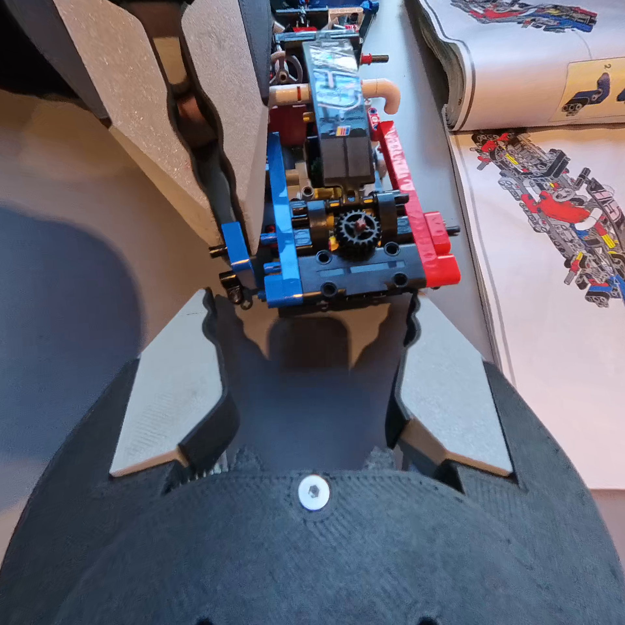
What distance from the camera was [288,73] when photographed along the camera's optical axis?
0.468 feet

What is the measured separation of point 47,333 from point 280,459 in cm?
15.6

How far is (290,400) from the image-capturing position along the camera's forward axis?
14.6cm

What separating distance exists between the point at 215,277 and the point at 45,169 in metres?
0.16

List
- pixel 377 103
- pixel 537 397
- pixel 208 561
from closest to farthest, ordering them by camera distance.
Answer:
1. pixel 208 561
2. pixel 537 397
3. pixel 377 103

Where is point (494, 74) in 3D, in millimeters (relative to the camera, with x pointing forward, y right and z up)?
(177, 123, 161)

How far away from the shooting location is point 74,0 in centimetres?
9.2

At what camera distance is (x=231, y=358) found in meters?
0.15

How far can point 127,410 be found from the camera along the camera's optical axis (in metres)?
0.07

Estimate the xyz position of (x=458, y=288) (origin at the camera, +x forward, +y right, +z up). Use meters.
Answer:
(0.169, 0.094, 0.016)

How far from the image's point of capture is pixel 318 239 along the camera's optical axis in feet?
0.40

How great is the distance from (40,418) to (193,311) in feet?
0.38

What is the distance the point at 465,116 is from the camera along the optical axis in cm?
18.9

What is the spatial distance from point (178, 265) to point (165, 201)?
0.05 m

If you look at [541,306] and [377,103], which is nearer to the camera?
[541,306]

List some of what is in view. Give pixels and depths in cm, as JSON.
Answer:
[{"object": "black gear", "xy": [358, 230], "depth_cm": 11.5}, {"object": "open instruction booklet", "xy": [541, 236], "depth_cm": 17.6}]

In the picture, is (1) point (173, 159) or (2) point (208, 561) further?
(1) point (173, 159)

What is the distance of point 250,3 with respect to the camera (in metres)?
0.11
